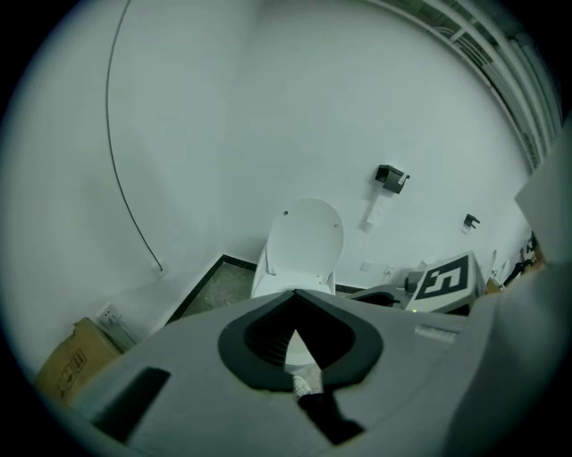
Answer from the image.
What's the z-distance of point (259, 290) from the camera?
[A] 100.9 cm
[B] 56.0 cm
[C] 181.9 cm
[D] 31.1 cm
B
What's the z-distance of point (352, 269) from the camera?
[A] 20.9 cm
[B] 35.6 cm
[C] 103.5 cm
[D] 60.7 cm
C
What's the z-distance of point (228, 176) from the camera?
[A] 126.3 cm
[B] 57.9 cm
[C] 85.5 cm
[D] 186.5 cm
C
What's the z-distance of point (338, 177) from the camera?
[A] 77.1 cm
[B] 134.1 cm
A
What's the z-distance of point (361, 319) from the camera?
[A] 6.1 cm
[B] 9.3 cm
A
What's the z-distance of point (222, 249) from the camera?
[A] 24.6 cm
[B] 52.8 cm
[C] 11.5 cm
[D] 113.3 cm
D
